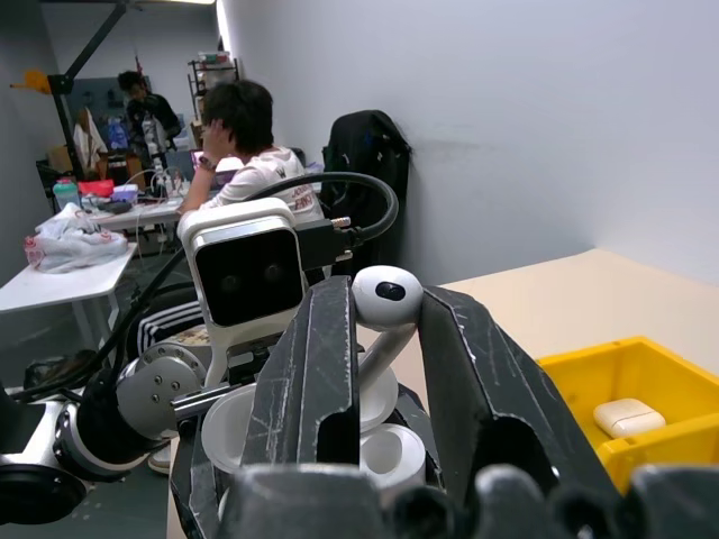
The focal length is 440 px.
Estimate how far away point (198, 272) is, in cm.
17.3
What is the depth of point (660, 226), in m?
0.720
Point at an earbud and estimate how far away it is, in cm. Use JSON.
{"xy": [388, 292], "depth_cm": 9.7}
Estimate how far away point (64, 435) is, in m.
0.284
